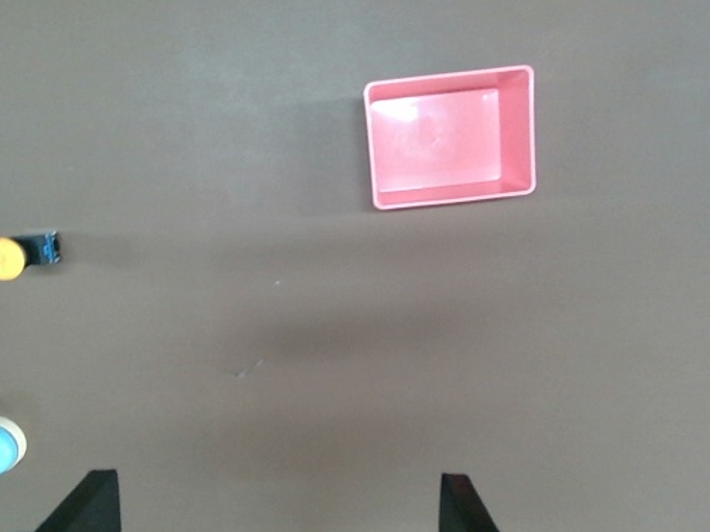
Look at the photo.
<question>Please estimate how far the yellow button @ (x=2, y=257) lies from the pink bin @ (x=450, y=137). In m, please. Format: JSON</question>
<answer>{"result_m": 0.438}</answer>
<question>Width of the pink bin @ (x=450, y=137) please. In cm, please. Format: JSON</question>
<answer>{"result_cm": 15.1}</answer>
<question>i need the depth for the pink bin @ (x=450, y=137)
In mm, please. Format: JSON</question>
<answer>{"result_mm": 539}</answer>
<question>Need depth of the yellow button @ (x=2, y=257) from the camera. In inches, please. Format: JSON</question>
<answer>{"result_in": 19.4}</answer>
